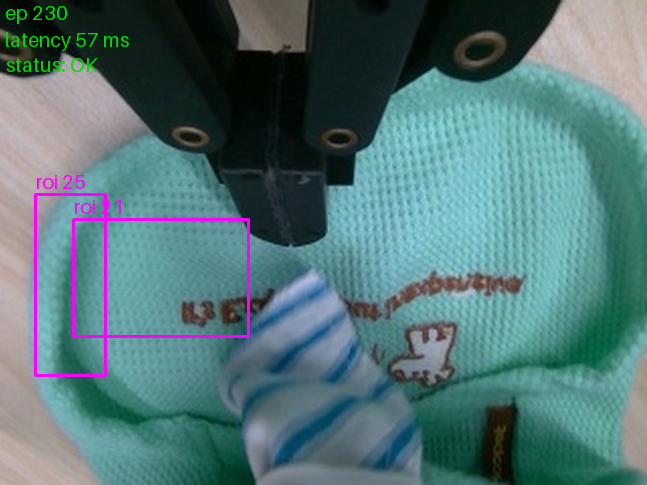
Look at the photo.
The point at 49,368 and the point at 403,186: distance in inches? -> ~4.3 inches
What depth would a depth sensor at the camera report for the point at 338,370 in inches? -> ~4.3 inches
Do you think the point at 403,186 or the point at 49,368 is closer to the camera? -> the point at 403,186
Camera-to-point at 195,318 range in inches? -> ~5.0 inches
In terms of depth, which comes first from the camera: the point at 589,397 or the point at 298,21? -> the point at 298,21
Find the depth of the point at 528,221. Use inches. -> ~4.6 inches
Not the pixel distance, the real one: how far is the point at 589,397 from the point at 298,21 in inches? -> ~5.4 inches
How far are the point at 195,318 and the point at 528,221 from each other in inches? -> ~3.8 inches
